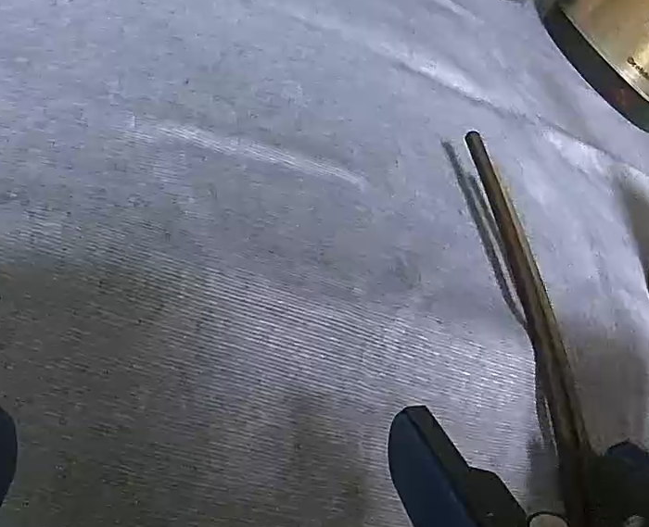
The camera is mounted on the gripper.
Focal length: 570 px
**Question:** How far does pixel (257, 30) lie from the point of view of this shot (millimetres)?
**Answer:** About 259 millimetres.

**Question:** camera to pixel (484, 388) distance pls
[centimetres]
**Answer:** I'd say 20.1 centimetres.

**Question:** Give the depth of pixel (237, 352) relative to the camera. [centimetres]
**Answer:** Somewhere near 16.4 centimetres.

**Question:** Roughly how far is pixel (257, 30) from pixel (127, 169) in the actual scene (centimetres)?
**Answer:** Around 11.9 centimetres.

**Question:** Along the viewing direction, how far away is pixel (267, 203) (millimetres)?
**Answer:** Maybe 199 millimetres.

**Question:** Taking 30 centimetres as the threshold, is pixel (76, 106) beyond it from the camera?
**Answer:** No.

